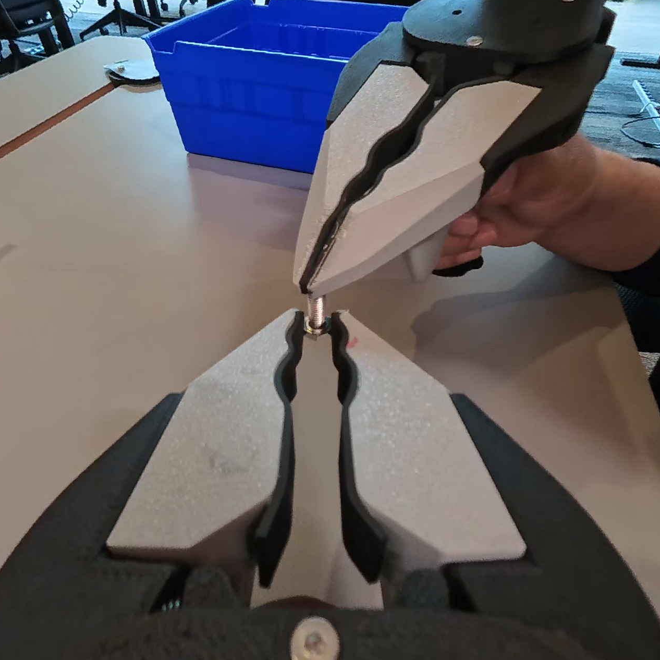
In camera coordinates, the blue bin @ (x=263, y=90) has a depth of 38 cm.
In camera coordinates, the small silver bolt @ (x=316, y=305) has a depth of 14 cm.
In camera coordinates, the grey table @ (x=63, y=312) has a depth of 28 cm.
